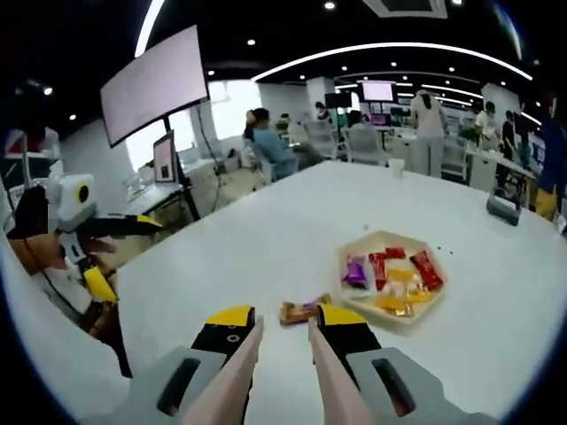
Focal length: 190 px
Question: How far does the camera sit from the spot at pixel (245, 101)?
Answer: 448.1 centimeters

Question: How far does the camera sit from the orange snack packet at pixel (304, 310)?
Answer: 25.0 centimeters

Question: How far does the camera sit from the hexagonal wooden tray at pixel (386, 236)?
Answer: 35.3 centimeters

